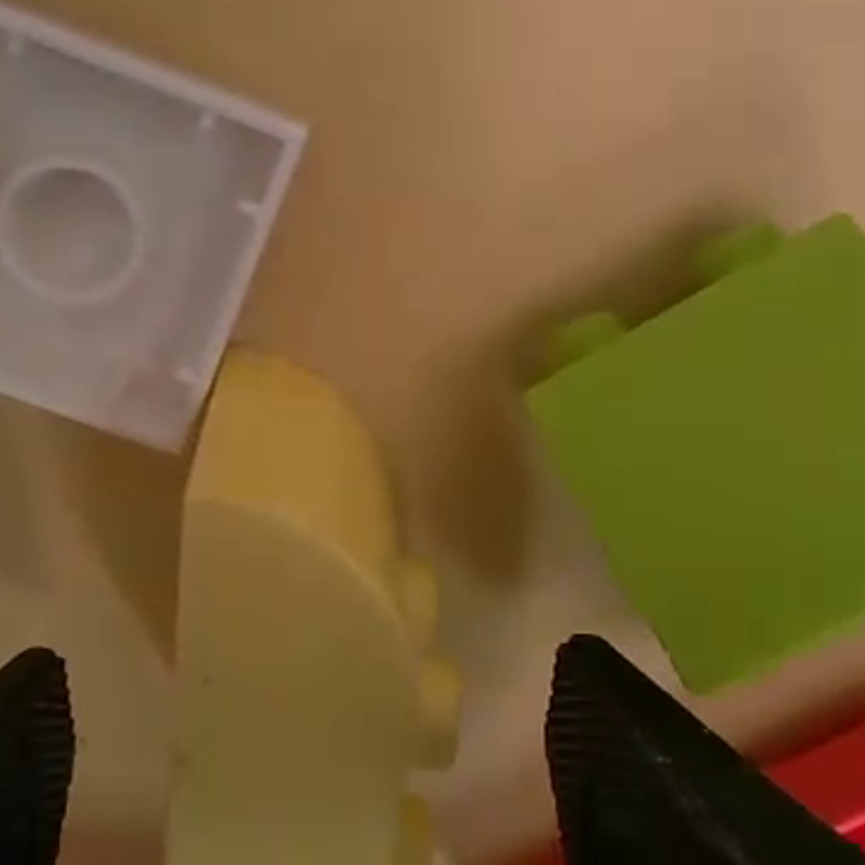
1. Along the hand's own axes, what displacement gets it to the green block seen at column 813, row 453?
4.1 centimeters right, 3.2 centimeters up and 0.5 centimeters back
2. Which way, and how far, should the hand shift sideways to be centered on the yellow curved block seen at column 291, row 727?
0.2 centimeters left
